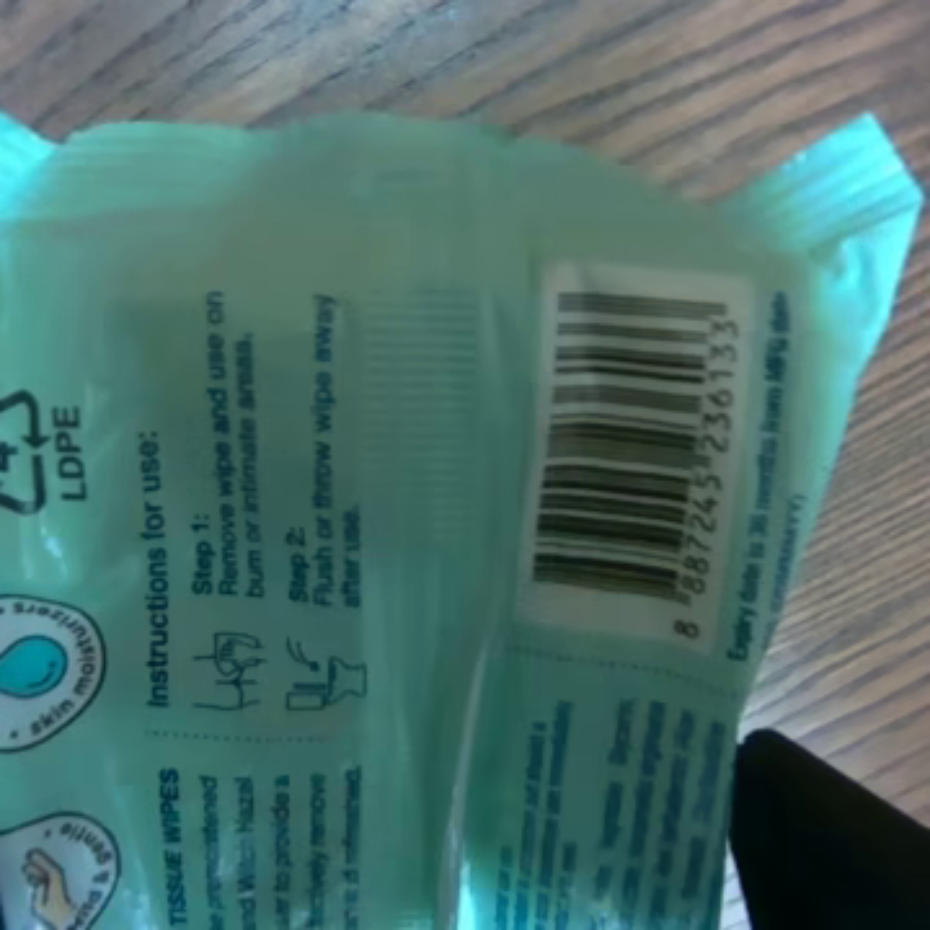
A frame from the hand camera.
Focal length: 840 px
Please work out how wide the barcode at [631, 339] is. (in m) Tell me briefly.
Edge to edge, the barcode at [631, 339] spans 0.011 meters.
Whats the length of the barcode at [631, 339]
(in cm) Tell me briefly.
The estimated length of the barcode at [631, 339] is 2.3 centimeters.
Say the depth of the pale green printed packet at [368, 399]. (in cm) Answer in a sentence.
The pale green printed packet at [368, 399] sits 6.1 centimeters from the camera.
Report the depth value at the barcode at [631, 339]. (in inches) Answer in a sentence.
Looking through the camera, the barcode at [631, 339] is about 2.5 inches away.
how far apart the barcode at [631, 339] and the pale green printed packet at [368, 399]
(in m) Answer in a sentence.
Going straight from the barcode at [631, 339] to the pale green printed packet at [368, 399] covers 0.020 meters.
